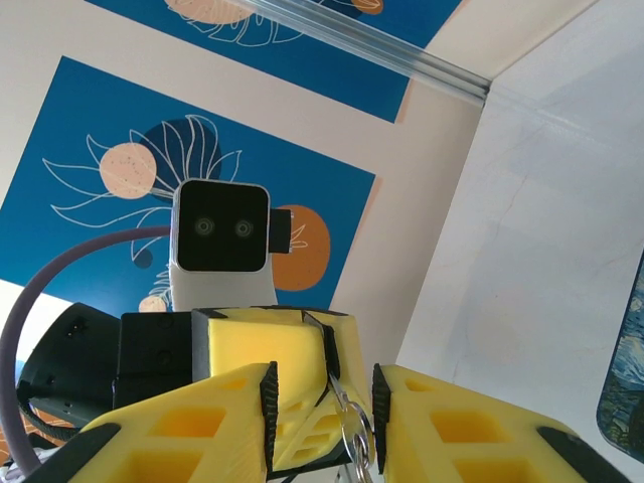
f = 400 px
- Say the depth of the surface at [269, 369]. Answer in millimetres.
= 86
- Under 300 millimetres from the camera, the surface at [393, 175]? Yes or no?
= no
- Let me know how far beyond the surface at [602, 149] the surface at [439, 163] sits along the viewing direction. Answer in millimetres.
= 403
